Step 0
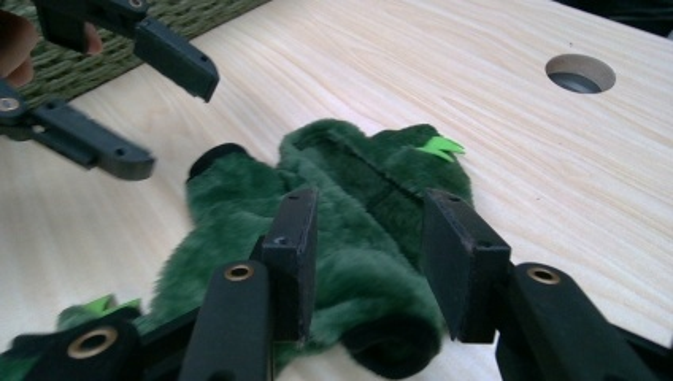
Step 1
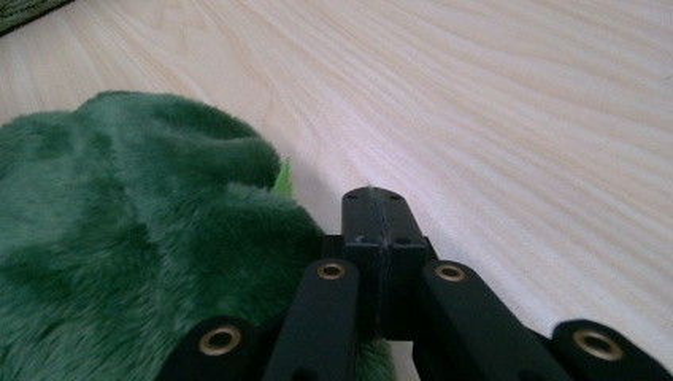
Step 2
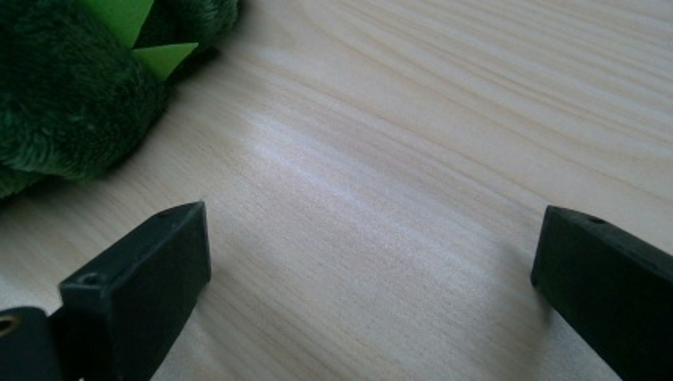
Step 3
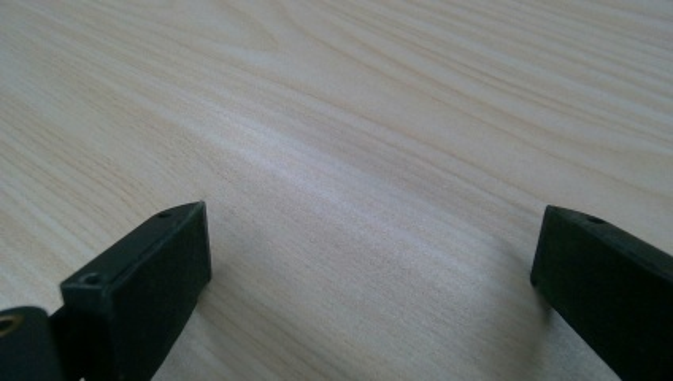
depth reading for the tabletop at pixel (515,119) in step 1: 15 cm
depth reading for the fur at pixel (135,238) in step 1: 9 cm
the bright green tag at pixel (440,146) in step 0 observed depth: 19 cm
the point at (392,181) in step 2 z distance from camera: 11 cm
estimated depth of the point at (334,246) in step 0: 17 cm
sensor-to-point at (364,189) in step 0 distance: 20 cm
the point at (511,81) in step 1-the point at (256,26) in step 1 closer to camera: the point at (511,81) in step 1
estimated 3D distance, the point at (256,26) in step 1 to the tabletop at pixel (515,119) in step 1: 16 cm
